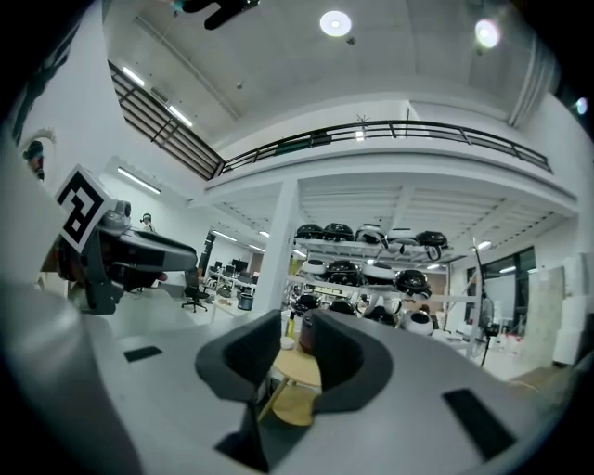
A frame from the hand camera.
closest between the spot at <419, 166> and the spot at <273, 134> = The spot at <419, 166>.
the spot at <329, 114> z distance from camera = 2.6m.
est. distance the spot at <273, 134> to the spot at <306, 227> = 3.5m.
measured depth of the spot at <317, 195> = 2.4m.
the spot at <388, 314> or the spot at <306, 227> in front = The spot at <388, 314>.
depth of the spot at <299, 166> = 1.8m.
